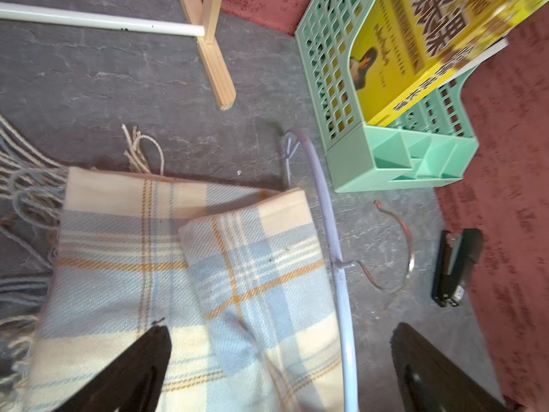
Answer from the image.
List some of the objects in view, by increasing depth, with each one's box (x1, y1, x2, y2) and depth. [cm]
- plaid scarf: [21, 168, 343, 412], 23.1 cm
- yellow book: [350, 0, 548, 126], 29.2 cm
- black stapler: [431, 229, 483, 307], 42.7 cm
- green plastic basket: [295, 0, 479, 192], 43.3 cm

